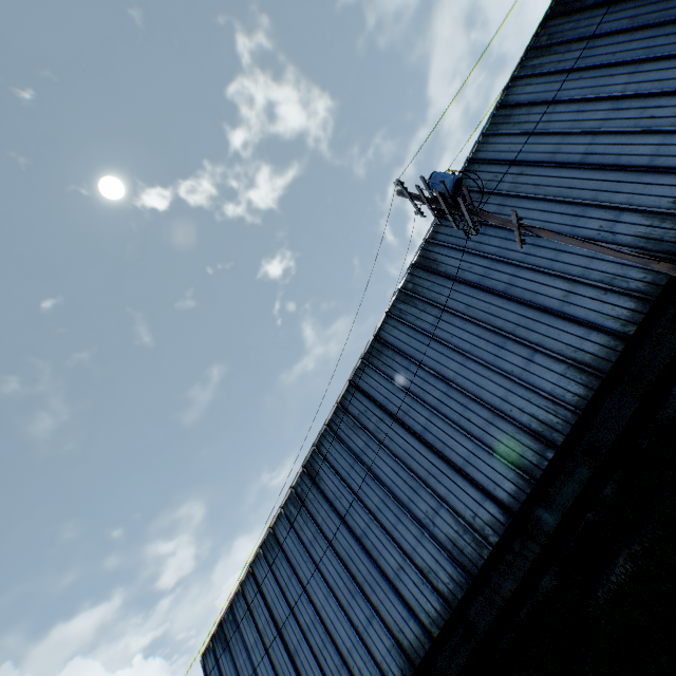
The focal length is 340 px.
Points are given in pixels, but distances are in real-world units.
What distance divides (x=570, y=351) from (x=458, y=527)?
7.92 meters

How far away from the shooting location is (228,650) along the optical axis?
19953mm

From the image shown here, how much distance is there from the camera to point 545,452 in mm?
11945

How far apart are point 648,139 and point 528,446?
11903 millimetres

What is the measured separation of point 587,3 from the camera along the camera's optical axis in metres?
15.0

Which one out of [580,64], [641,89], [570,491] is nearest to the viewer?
[570,491]

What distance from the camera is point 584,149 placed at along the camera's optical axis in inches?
535

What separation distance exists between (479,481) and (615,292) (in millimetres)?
8401

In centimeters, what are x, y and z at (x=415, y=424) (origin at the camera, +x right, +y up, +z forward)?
(357, -396, 1555)

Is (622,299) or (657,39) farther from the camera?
(657,39)

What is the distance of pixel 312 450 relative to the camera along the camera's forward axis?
20.8m

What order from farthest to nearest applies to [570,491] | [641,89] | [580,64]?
[580,64], [641,89], [570,491]

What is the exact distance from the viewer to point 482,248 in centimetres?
1551

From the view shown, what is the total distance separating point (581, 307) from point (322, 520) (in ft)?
50.4

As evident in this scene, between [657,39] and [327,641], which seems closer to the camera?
[657,39]

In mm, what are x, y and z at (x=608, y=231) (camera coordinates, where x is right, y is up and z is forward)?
(9882, 3872, 12328)

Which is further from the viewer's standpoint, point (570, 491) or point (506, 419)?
point (506, 419)

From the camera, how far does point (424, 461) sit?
584 inches

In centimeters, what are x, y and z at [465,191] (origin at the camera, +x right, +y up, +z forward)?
(330, 379, 877)

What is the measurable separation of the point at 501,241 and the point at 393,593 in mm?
15862

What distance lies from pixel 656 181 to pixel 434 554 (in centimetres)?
1596

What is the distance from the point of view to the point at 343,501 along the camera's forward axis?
17.1 metres

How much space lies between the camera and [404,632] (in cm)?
1362
